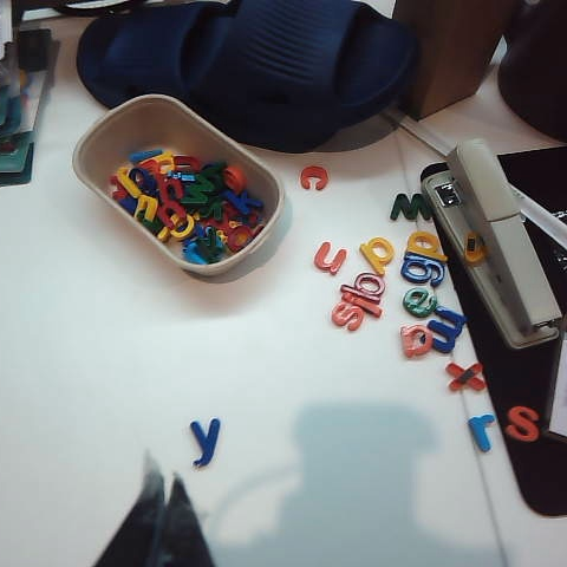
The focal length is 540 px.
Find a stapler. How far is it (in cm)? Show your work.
Location: (470, 195)
Opposite edges: (450, 153), (540, 342)
Size in the image = √((540 - 450)² + (342 - 153)²) = 209 px
Physical size ≈ 15.5 cm
Distance = focal length × physical size / size in the image = 540 × 15.5 / 209 = 40.0 cm
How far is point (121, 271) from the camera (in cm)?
46.8
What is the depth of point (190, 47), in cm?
48.4
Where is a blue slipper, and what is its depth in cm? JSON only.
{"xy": [281, 73], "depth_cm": 43.0}
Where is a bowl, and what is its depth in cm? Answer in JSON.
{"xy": [152, 121], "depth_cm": 49.7}
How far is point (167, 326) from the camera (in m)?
0.441
